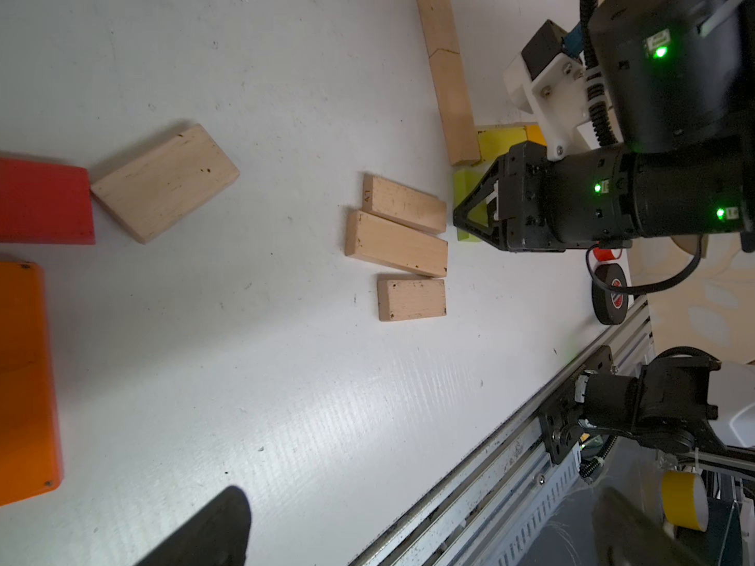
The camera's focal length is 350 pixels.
Identify whether the orange block near 11,462 is left or right of the gripper in the image.
A. left B. right

A

How far does the TCP still need to travel forward to reach the level of the orange block near 11,462?
A. 3 cm B. 2 cm

A

